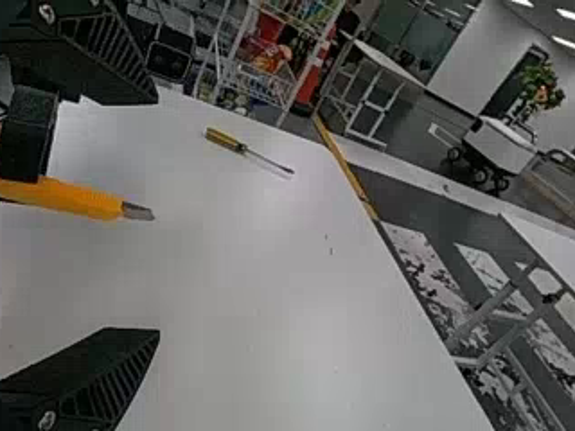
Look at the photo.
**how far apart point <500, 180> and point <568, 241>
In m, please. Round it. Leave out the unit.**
3.6

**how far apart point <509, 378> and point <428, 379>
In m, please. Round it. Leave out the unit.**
1.7

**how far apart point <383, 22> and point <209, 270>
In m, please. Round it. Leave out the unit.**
6.4

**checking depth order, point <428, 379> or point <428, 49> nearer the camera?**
point <428, 379>

